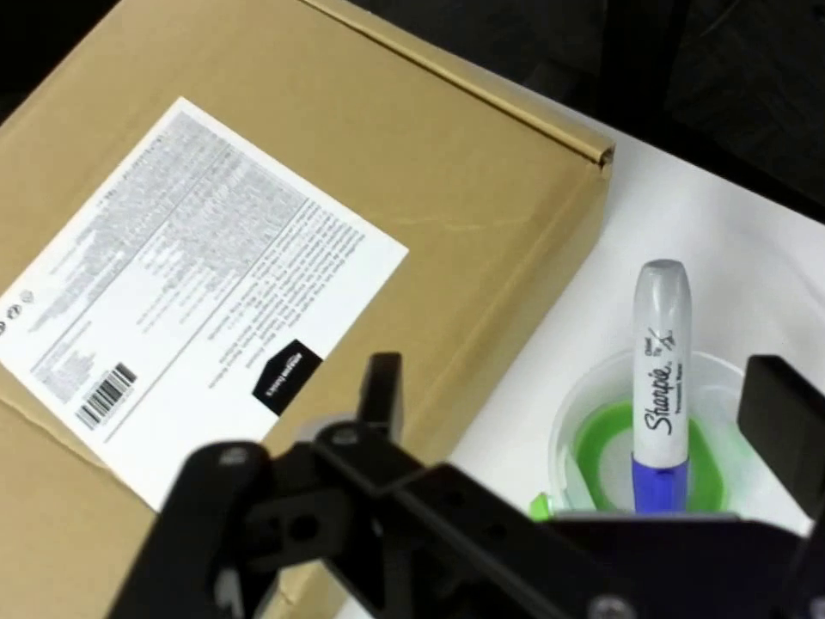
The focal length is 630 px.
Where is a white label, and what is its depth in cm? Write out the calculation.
Position in the image: (209, 276)
Edges: (74, 431), (300, 178)
Apparent size = sqrt((300 - 74)^2 + (431 - 178)^2) = 339 px
True size: about 13.5 cm
Depth = focal length * true size / apparent size = 630 * 13.5 / 339 = 25.1 cm
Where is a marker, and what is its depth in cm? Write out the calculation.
Position in the image: (663, 297)
Edges: (632, 386), (683, 386)
Apparent size = 683 - 632 = 51 px
True size: about 1.7 cm
Depth = focal length * true size / apparent size = 630 * 1.7 / 51 = 21.0 cm
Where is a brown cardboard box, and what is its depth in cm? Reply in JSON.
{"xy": [457, 164], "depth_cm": 26.2}
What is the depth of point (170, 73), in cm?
29.7
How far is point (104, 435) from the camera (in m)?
0.245
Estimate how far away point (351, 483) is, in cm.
10.3
